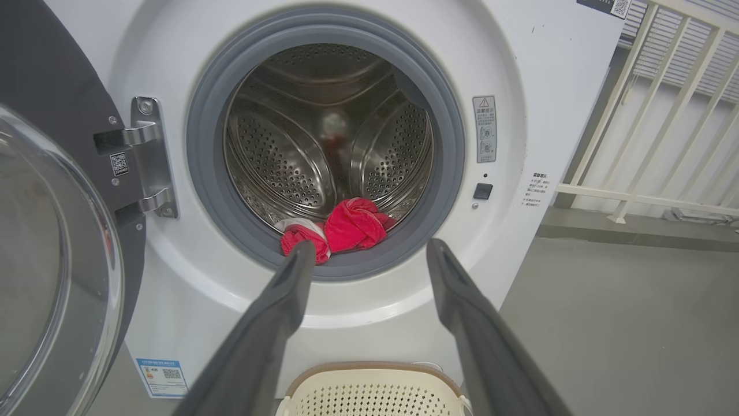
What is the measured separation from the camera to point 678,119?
114.0cm

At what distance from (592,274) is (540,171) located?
1.054 meters

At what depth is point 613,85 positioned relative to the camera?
3.738 feet

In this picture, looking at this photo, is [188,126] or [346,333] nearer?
[188,126]

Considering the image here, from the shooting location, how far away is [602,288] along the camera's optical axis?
3.409ft

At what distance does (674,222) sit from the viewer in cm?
139.2

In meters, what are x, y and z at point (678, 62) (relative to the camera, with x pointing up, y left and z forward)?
(0.644, -1.232, 1.047)

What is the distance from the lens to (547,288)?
0.999m

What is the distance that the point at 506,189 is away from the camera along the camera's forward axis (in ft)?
1.223

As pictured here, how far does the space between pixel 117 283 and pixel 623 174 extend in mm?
1775

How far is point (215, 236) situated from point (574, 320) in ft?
3.335

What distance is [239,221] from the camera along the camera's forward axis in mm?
366

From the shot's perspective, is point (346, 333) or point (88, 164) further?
point (346, 333)

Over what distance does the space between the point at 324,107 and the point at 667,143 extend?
156.2 cm

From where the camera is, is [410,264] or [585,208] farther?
[585,208]

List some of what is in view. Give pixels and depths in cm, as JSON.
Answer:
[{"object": "white railing", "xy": [652, 197], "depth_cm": 130.2}, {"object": "cream basket", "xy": [375, 396], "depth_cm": 50.8}, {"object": "white washing machine", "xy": [537, 86], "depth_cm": 30.3}]

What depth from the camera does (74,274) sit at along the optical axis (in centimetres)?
20.9

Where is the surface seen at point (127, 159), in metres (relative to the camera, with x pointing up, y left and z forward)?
(0.061, 0.236, 0.266)
